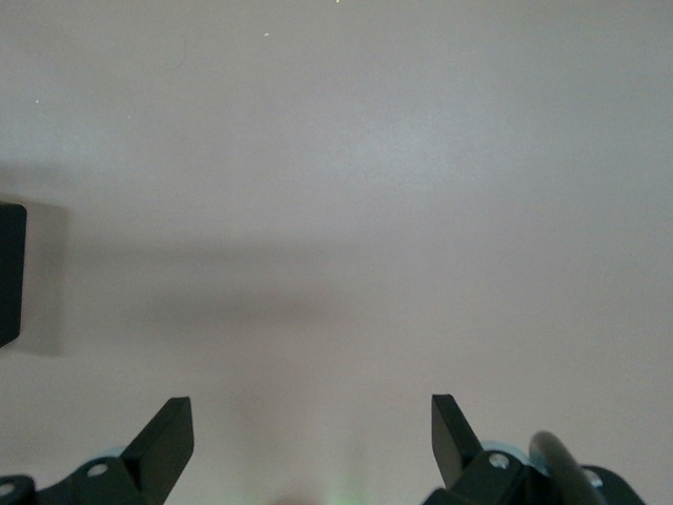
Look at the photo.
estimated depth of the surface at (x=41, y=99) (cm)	61.1
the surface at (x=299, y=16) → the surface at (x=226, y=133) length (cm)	20.1
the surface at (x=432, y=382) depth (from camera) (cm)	68.0
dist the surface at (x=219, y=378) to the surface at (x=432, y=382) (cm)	35.8
